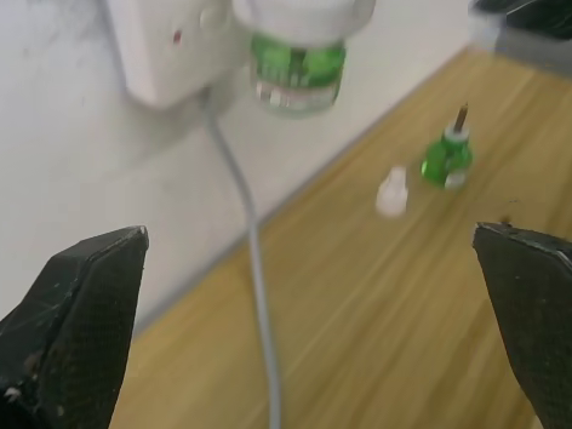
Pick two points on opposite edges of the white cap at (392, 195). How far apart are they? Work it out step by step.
Real span ~ 4.3 cm
Endpoints: (392, 169), (392, 217)
Span in the image = 217 - 169 = 48 px
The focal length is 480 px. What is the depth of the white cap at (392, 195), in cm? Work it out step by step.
Distance = focal length * real span / span in the image = 480 * 4.3 / 48 = 43.0 cm
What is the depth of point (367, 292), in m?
0.358
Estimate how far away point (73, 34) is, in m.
0.214
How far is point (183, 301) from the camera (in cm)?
35.8
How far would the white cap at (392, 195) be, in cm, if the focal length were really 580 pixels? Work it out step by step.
Distance = focal length * real span / span in the image = 580 * 4.3 / 48 = 52.0 cm
